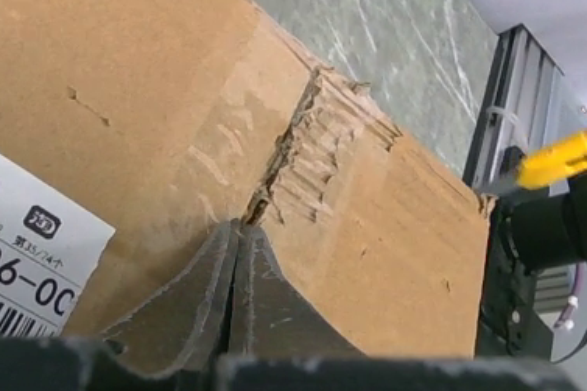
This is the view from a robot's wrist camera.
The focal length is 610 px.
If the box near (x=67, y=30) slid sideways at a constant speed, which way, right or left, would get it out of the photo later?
right
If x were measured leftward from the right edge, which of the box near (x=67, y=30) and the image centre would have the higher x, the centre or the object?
the object
